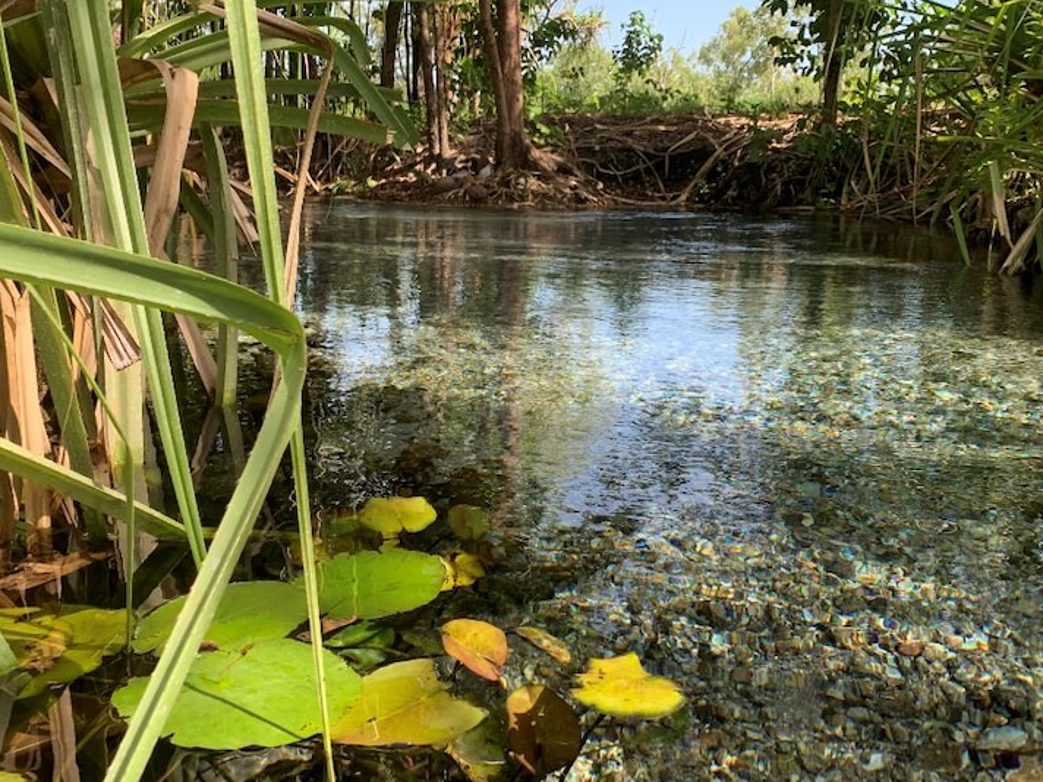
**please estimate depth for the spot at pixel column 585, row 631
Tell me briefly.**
36 inches.

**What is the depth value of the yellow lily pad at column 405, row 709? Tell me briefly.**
I'd say 34 inches.

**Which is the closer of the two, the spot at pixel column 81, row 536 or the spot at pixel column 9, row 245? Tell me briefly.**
That's the spot at pixel column 9, row 245.

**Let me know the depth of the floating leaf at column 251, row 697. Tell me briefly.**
Depth: 34 inches.

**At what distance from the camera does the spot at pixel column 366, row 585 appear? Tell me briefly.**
37 inches.

